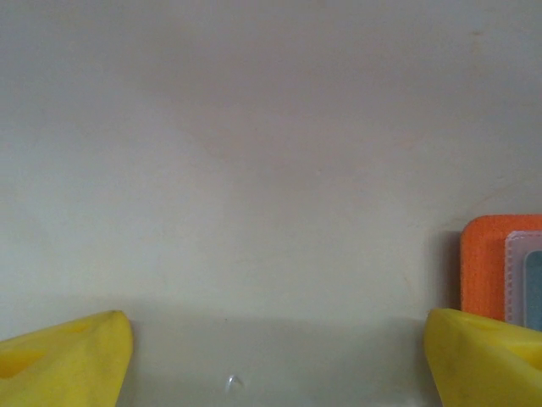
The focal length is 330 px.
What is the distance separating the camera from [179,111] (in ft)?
0.33

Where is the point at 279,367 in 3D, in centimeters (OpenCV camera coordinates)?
(0.3, 5.0, 10.1)

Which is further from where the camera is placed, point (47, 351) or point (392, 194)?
point (392, 194)

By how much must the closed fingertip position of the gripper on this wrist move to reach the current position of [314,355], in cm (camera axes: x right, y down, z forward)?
(1.2, 1.1, 0.7)

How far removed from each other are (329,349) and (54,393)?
0.07 metres

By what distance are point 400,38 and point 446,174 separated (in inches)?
1.74

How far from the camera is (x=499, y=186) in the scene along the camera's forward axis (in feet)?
0.33

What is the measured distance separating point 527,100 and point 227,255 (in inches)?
4.10

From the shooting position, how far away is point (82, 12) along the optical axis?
4.00 inches

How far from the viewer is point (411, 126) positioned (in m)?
0.10

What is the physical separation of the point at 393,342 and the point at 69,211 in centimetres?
10.6

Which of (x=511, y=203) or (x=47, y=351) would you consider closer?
(x=47, y=351)

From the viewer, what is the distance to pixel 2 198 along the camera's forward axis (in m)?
0.10

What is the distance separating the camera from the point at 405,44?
10.2 centimetres

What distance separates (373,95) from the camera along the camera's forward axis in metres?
0.10

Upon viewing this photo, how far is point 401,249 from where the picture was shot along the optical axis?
10.1 centimetres

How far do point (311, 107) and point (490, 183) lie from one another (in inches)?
2.37

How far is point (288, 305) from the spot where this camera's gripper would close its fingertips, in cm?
0.9

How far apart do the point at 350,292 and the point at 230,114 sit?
2.56 inches

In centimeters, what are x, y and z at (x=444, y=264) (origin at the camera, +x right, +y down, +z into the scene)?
(5.3, 1.9, 10.1)

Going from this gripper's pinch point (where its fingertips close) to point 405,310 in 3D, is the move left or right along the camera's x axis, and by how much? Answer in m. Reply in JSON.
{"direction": "right", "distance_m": 0.039}

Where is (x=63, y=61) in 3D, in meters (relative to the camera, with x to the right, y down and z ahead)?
(-0.064, -0.044, 0.101)

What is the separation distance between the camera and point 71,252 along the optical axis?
0.330 ft

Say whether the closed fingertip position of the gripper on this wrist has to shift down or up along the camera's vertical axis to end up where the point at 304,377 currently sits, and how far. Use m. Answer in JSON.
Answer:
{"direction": "down", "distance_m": 0.018}
